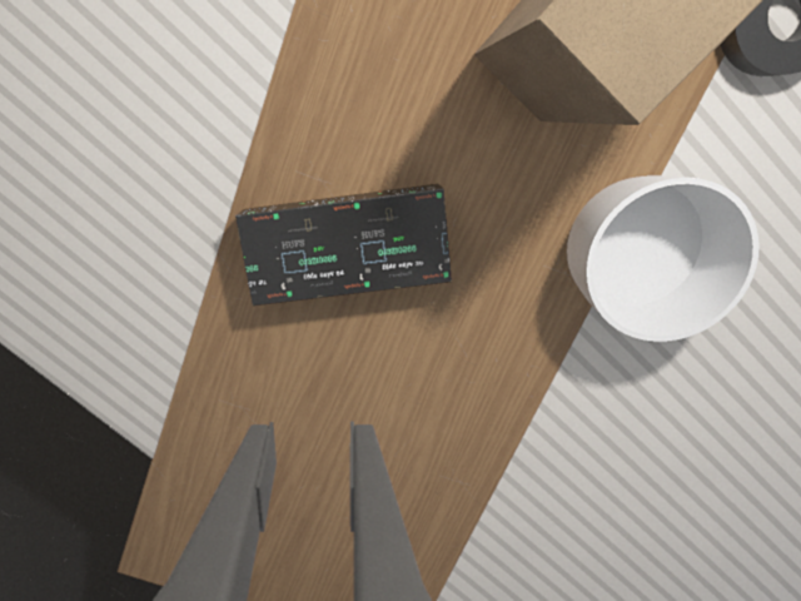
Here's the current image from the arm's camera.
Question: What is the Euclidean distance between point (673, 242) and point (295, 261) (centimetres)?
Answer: 26

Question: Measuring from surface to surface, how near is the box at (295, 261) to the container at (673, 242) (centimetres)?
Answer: 8

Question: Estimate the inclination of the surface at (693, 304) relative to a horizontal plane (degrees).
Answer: 85

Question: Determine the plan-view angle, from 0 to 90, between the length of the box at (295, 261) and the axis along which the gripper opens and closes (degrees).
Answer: 7

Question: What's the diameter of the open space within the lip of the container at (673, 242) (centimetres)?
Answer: 10

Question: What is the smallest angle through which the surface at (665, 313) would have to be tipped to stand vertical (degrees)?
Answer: 6

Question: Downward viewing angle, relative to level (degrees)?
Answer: 72

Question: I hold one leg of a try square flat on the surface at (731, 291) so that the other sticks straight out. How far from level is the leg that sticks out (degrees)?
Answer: 3

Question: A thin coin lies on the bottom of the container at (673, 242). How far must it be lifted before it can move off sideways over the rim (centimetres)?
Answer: 5

